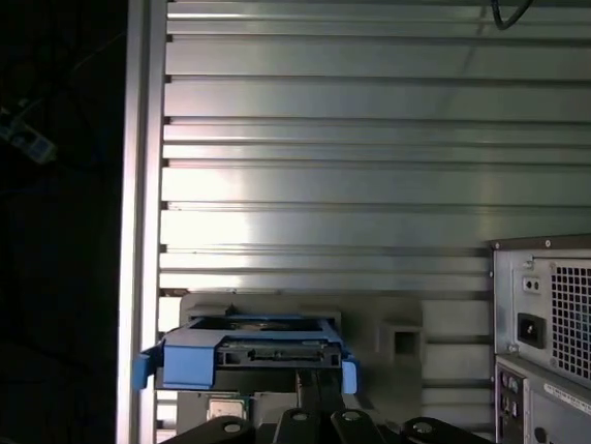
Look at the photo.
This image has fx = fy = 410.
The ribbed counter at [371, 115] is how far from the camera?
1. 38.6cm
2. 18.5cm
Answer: 1.
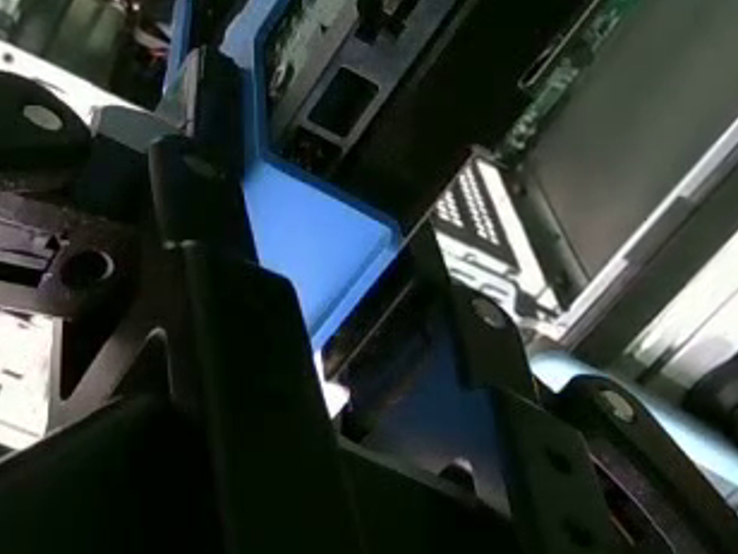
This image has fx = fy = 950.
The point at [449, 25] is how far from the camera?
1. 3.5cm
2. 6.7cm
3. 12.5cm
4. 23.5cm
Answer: 3.
